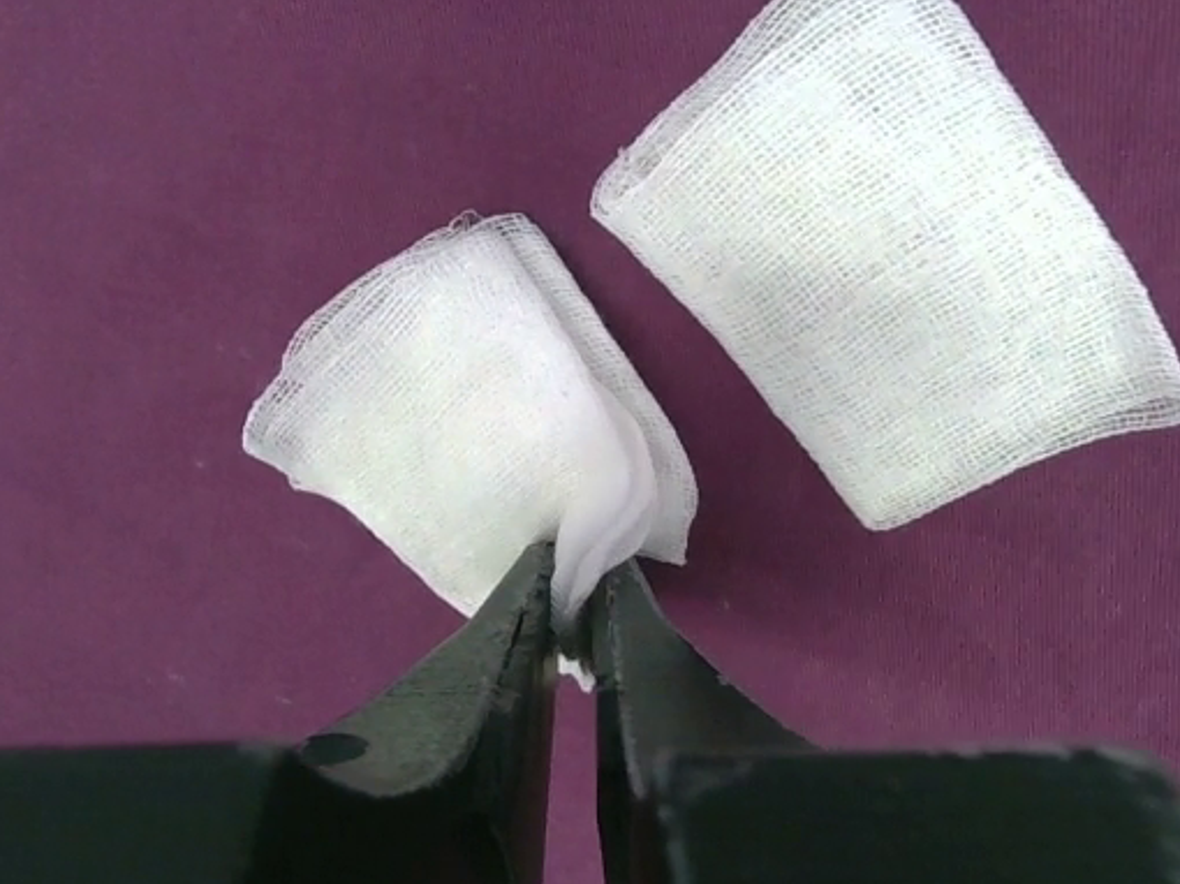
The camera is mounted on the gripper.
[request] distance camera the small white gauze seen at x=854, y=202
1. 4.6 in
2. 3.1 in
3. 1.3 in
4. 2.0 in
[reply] 1
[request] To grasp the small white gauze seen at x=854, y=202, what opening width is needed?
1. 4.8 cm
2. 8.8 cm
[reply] 1
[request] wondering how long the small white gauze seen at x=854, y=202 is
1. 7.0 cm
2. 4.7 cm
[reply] 1
